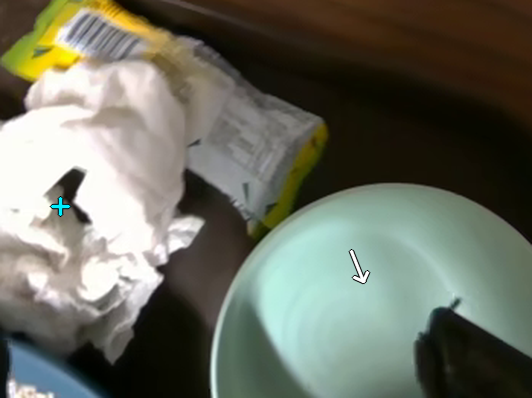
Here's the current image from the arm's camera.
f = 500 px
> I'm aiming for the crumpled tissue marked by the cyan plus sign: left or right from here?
left
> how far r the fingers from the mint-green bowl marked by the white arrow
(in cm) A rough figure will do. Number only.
13
